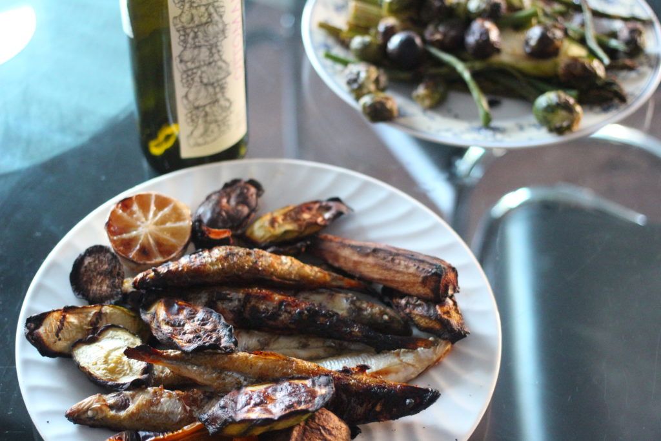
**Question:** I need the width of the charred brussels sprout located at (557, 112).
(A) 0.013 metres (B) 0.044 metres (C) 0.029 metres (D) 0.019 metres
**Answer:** C

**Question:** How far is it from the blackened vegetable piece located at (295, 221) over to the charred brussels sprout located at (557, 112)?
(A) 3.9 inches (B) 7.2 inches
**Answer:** B

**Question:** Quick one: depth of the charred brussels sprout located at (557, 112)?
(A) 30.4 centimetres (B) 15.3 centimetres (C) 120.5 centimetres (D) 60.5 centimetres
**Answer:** D

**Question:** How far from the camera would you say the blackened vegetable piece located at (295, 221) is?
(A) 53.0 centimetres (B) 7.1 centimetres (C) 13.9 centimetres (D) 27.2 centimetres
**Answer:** A

